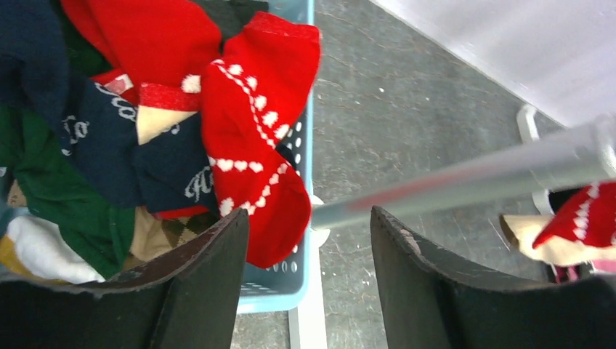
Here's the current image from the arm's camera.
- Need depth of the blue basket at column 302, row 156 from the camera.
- Somewhere near 26.0 cm.
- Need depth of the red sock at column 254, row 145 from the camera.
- Somewhere near 22.1 cm.
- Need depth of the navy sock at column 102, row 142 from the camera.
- Somewhere near 19.8 cm.
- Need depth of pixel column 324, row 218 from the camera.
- Somewhere near 26.7 cm.
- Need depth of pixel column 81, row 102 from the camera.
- Somewhere near 19.2 cm.
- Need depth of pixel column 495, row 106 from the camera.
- Somewhere near 60.4 cm.
